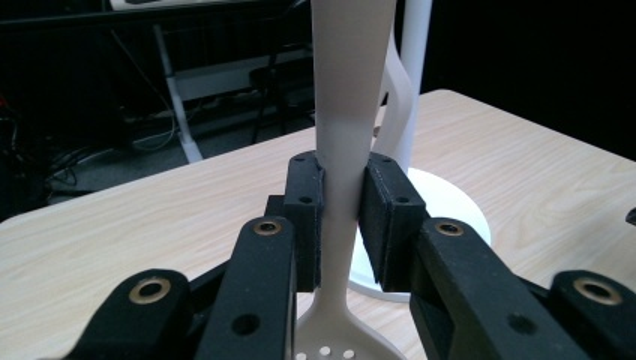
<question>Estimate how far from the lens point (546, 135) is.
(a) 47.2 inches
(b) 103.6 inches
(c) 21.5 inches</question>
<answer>c</answer>
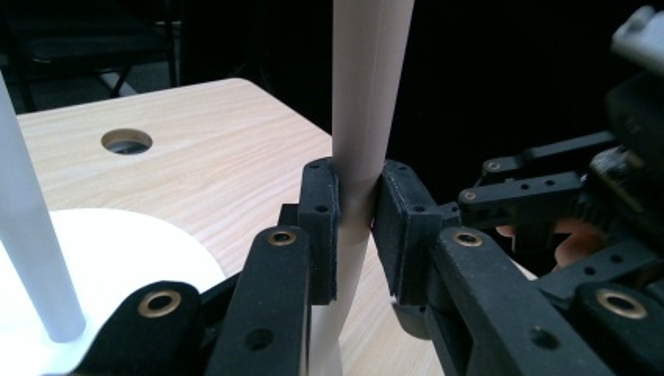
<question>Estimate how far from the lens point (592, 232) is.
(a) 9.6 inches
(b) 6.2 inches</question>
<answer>b</answer>
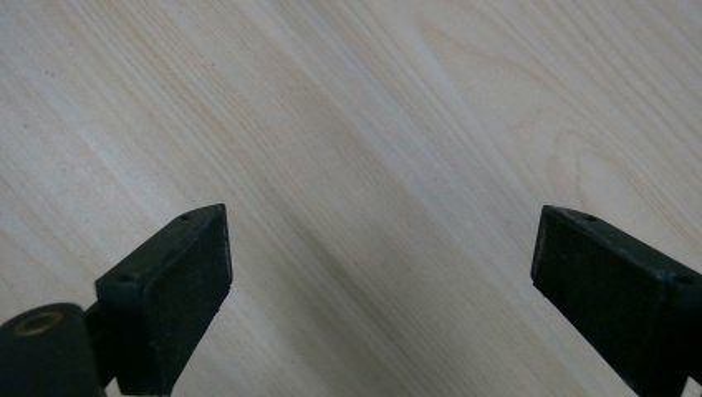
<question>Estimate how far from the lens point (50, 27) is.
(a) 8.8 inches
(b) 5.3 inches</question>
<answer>b</answer>
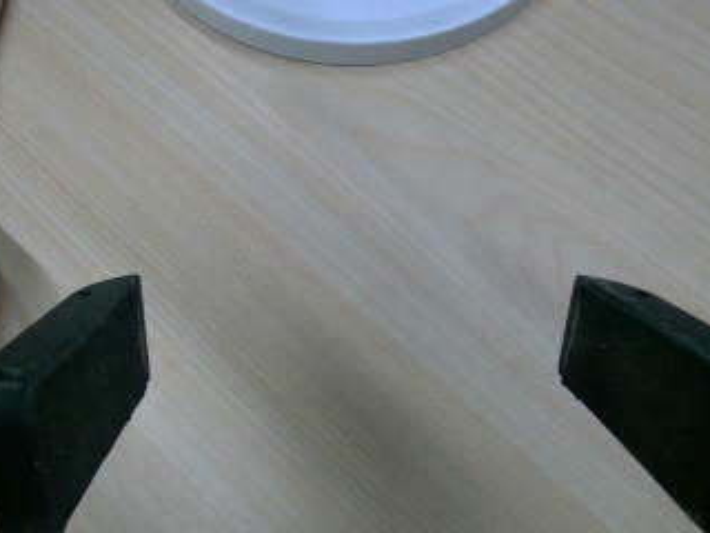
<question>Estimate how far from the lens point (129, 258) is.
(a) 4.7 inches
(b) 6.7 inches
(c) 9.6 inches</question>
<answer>b</answer>
